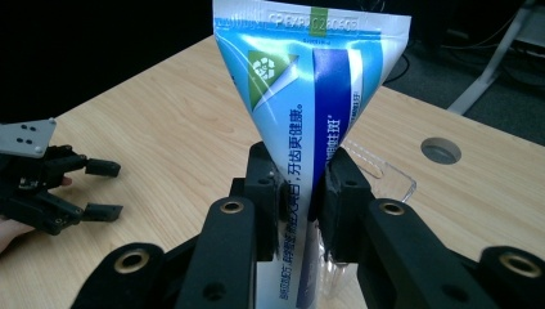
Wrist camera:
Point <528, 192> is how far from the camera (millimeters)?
321
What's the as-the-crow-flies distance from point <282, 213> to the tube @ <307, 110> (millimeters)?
34
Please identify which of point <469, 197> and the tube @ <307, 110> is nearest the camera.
tube @ <307, 110>
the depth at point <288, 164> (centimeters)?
8
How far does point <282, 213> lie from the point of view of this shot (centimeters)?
9
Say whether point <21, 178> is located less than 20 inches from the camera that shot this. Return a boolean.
True
